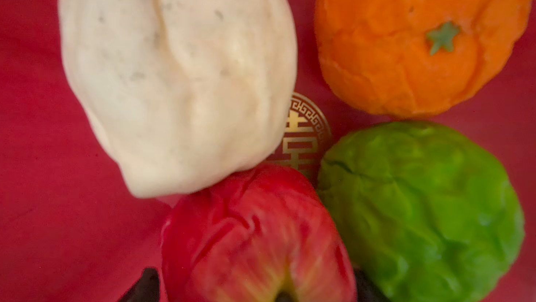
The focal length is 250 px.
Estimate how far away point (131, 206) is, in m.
0.114
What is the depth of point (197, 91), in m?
0.056
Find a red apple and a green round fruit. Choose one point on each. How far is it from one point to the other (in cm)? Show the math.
Red apple: at (253, 244), depth ≈ 6.2 cm
Green round fruit: at (418, 197), depth ≈ 7.8 cm
Gap in the image plane ≈ 5.3 cm
Depth gap = 7.8 - 6.2 = 1.6 cm
Total distance = √(gap in the image plane² + depth gap²) = √(5.3² + 1.6²) = 5.5 cm
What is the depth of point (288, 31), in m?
0.068
